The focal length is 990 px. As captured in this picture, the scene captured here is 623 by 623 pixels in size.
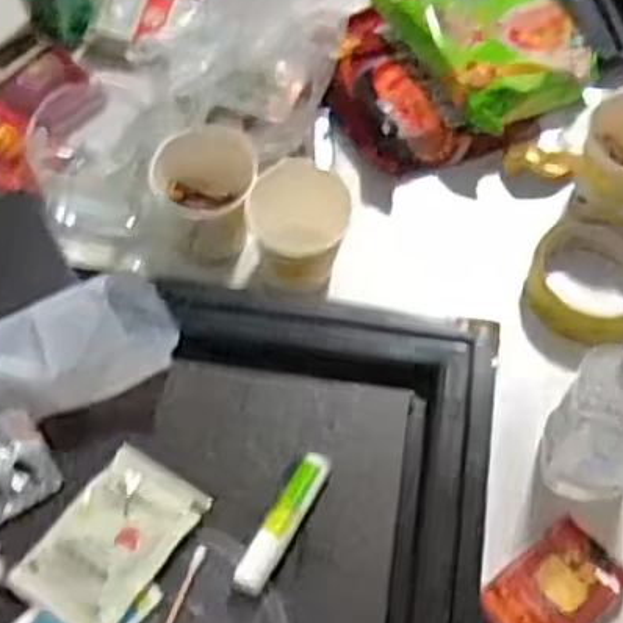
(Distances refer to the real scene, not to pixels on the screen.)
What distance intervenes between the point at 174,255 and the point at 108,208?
60 mm

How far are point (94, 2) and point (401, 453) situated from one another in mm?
455

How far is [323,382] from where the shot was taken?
2.070 feet

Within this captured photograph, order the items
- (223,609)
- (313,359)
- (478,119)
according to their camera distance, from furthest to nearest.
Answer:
(478,119)
(313,359)
(223,609)

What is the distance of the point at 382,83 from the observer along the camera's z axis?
749mm

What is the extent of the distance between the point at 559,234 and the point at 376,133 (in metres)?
0.158

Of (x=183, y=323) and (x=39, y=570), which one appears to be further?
(x=183, y=323)

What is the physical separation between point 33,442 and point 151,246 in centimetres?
19.3

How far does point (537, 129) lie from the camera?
0.790 m

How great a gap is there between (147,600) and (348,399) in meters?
0.165

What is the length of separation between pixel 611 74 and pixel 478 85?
0.449ft

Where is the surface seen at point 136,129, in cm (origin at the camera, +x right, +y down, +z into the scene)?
(-13.5, -14.2, 76.4)

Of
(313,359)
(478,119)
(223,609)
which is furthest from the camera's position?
(478,119)

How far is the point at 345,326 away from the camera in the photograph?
641 millimetres

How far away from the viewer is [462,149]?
755 mm

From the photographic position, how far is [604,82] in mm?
780

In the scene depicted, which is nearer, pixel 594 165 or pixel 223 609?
pixel 223 609

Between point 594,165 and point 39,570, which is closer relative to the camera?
point 39,570

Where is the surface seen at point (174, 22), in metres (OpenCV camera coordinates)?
(-0.108, -0.228, 0.767)

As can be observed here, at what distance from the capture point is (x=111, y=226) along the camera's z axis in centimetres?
73.7

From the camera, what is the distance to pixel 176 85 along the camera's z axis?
2.249 ft

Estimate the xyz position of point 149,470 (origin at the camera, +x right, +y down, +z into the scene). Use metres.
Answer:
(-0.096, 0.093, 0.599)

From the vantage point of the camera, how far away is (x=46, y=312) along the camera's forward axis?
0.599 metres
